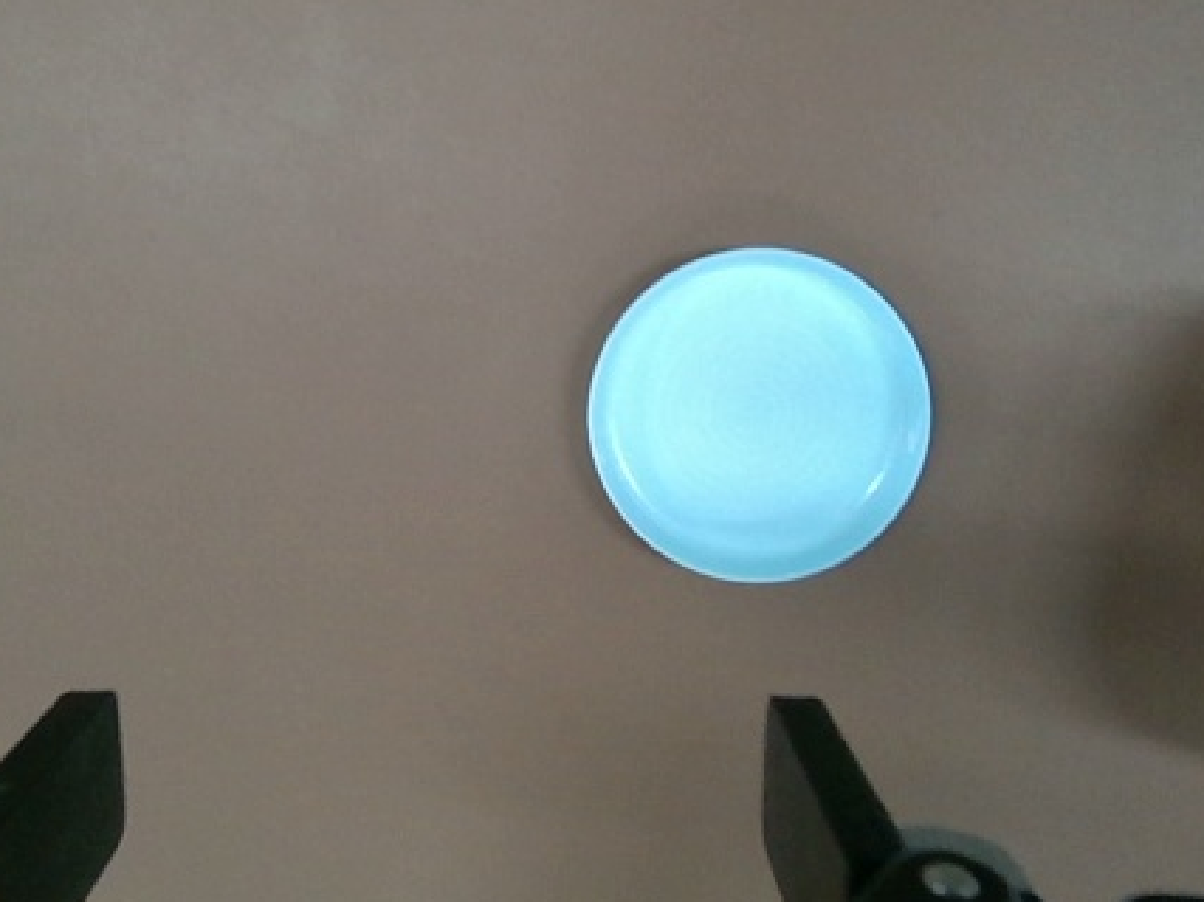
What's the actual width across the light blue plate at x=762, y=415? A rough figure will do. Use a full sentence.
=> The light blue plate at x=762, y=415 is roughly 19 cm across.
